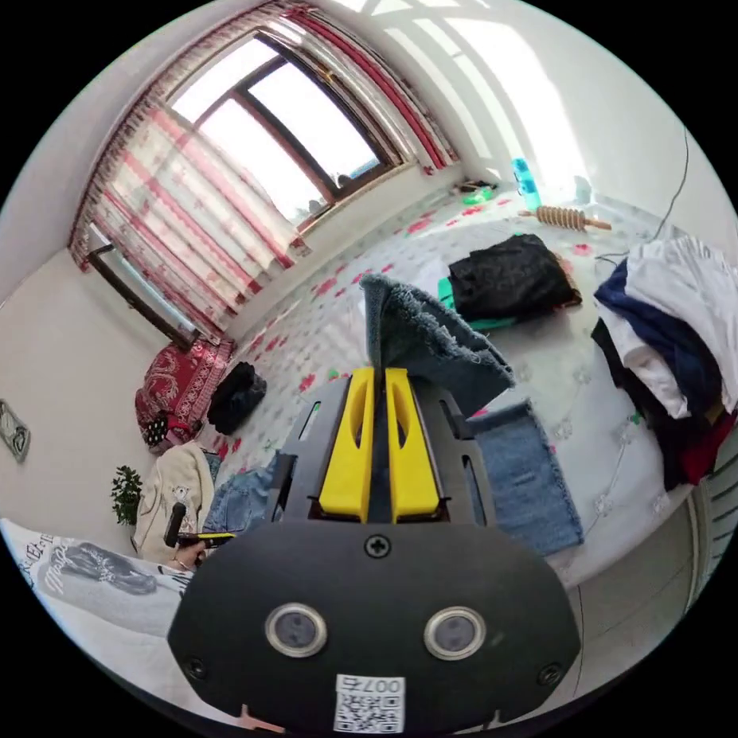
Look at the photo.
Question: In terms of distance from the camera, does pixel <212, 326> exceed pixel <509, 195>?
Answer: yes

Question: Distance of pixel <207, 320> from the lens?
Answer: 211 centimeters

Question: In three-dimensional space, how far apart are pixel <494, 285> and pixel <234, 433>?
Answer: 139 centimeters

Question: Where along the depth axis is pixel <494, 285>, counting from the camera?
Answer: 50 centimeters

Question: So how far away from us is pixel <243, 205> in this picture?
Answer: 147 centimeters

Question: What depth would a depth sensor at the camera report for pixel <300, 278>?
Answer: 206 centimeters

Question: Less than 80 centimeters between the lens and pixel <234, 433>?
Answer: no

